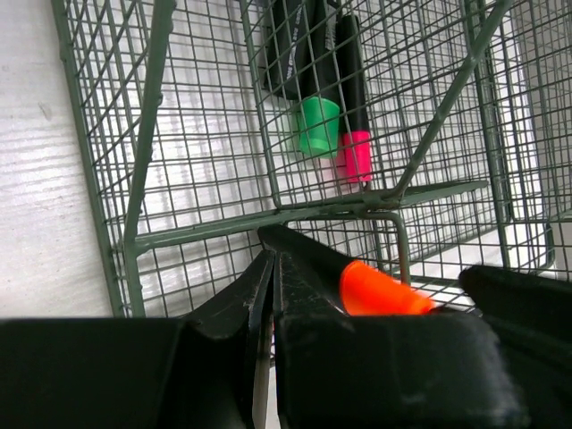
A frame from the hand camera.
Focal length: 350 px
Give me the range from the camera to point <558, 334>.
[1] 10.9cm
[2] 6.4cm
1
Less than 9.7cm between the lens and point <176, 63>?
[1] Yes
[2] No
2
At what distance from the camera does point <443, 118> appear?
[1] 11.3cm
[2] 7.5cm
1
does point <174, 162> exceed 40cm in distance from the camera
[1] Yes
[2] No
2
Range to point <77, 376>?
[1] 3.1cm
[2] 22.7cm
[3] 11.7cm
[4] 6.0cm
1
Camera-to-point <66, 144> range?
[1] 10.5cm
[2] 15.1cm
2
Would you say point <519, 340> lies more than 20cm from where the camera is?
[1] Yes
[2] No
2
